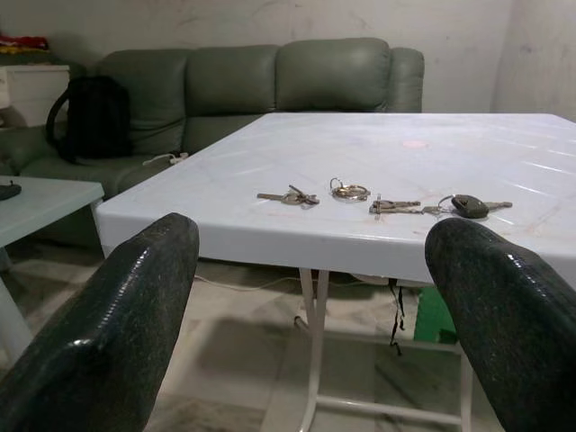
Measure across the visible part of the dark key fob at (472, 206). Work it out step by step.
Real span ~ 3.4 cm
Edges: (454, 206), (487, 206)
Span in the image = 487 - 454 = 33 px
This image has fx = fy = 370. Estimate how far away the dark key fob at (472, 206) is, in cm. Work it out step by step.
Depth = focal length * real span / span in the image = 370 * 3.4 / 33 = 38.1 cm
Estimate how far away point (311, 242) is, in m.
0.368
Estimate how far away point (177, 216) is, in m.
0.100
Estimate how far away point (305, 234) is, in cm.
36.8
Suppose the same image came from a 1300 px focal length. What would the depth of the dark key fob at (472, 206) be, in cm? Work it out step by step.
Depth = focal length * real span / span in the image = 1300 * 3.4 / 33 = 133.9 cm
